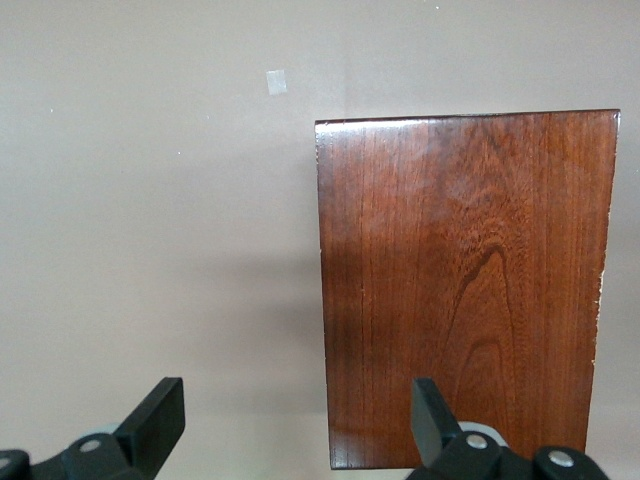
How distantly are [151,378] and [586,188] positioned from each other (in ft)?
2.04

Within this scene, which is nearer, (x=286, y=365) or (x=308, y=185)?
(x=308, y=185)

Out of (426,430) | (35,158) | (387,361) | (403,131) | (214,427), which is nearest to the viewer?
(426,430)

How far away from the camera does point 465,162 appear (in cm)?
33.1

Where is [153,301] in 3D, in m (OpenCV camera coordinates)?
(-0.255, 0.086, 0.579)

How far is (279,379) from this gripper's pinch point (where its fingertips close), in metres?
0.46

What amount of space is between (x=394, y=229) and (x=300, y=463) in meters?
0.48

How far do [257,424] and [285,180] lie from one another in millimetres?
387

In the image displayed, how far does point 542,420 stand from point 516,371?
60 mm

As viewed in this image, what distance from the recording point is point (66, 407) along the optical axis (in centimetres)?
61.4

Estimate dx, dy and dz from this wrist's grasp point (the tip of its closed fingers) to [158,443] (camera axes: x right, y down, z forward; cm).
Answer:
(-4.5, 0.5, -3.5)

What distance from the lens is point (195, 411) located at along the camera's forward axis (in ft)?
2.01

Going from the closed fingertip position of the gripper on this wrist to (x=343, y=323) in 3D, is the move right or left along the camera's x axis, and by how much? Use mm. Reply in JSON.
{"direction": "right", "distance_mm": 29}

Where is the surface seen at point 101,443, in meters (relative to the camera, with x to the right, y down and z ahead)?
(-0.062, 0.056, 0.107)

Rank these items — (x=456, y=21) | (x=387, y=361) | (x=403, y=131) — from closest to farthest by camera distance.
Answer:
(x=403, y=131), (x=387, y=361), (x=456, y=21)

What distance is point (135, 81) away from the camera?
52.0 centimetres

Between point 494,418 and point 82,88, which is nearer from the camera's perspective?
point 494,418

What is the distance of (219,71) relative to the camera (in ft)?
1.69

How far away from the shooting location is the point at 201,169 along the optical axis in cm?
54.2

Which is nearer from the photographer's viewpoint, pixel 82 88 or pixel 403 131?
pixel 403 131

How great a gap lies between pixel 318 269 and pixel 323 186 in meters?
0.25

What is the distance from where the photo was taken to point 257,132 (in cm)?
53.1

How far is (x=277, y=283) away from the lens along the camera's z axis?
0.57 metres

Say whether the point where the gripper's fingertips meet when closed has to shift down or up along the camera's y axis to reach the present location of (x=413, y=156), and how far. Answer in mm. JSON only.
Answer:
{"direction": "up", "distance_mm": 137}

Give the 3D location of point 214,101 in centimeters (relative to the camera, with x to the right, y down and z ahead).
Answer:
(-14.7, -19.4, 52.4)

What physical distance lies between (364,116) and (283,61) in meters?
0.13

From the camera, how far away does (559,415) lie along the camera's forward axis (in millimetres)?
374
